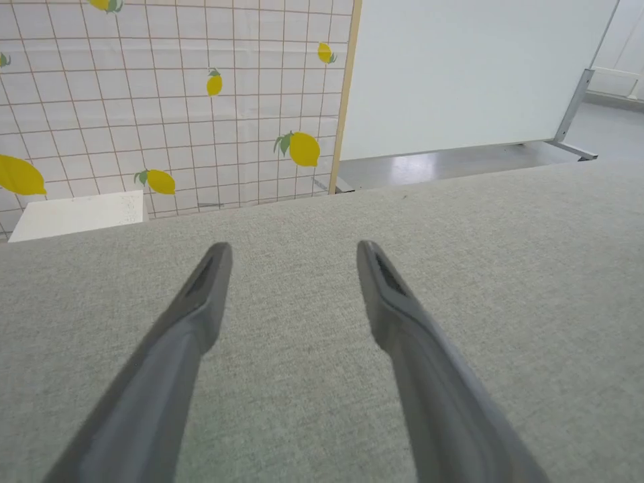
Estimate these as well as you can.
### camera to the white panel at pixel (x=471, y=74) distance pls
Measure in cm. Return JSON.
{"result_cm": 110.3}

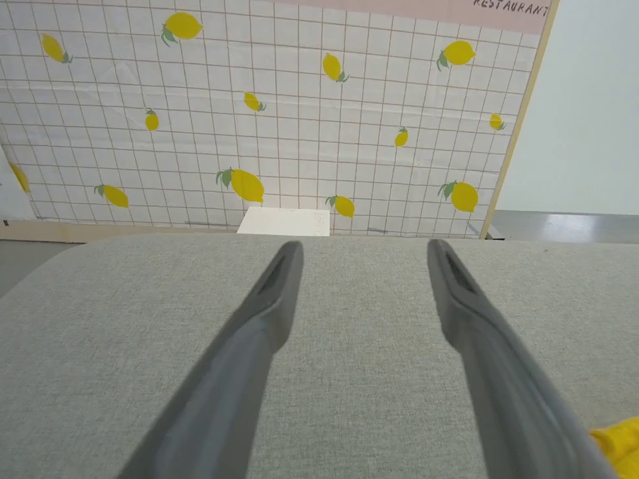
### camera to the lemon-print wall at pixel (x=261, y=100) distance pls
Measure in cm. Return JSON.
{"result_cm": 75.9}

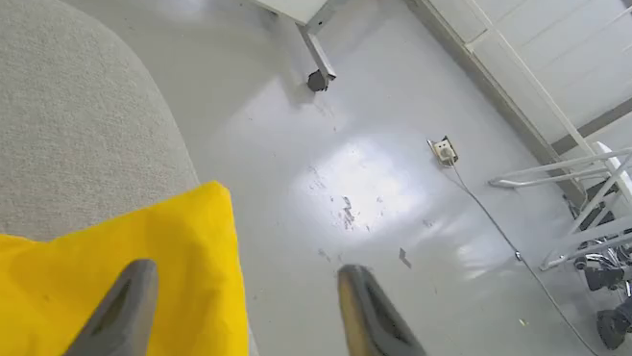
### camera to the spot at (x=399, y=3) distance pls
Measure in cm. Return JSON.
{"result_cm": 302.8}

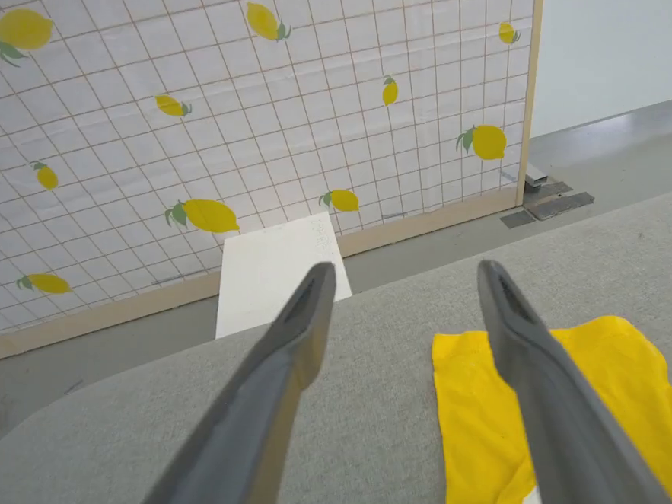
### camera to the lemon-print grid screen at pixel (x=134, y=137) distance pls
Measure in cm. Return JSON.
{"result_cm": 65.5}

